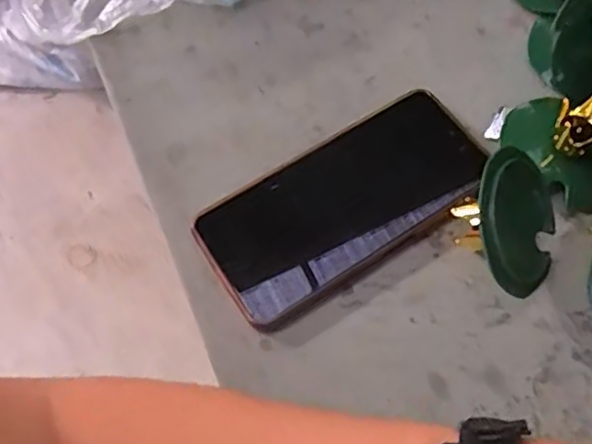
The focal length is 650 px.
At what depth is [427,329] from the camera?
0.335 m

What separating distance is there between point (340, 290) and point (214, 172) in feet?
0.349

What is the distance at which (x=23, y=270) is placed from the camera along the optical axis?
1160 millimetres

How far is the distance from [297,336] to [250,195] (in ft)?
0.277

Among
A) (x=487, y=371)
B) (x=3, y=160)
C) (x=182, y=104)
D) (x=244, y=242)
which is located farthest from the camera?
(x=3, y=160)

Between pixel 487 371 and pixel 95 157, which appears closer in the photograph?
pixel 487 371

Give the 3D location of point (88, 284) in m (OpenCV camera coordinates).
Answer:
(-0.355, 0.107, 1.156)

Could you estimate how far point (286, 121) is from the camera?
1.295 ft

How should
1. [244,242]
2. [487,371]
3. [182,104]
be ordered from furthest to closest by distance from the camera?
[182,104] > [244,242] > [487,371]

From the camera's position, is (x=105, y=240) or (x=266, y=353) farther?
(x=105, y=240)

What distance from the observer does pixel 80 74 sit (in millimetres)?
1265

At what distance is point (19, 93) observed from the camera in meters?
1.324

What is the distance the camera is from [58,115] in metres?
1.287

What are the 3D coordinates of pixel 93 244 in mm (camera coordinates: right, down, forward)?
(-354, 38, 1174)

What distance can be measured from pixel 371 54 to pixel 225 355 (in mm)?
217

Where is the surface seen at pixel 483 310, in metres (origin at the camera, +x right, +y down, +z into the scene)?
(0.099, 0.047, 0.338)

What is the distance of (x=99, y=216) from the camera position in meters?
1.191

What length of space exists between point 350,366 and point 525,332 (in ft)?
0.307

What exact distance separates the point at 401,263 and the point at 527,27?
19.6 centimetres

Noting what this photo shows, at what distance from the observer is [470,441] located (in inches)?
9.92

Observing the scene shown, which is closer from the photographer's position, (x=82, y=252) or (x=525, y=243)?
(x=525, y=243)

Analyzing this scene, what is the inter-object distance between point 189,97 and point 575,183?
0.795 feet

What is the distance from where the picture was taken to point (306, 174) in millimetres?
371
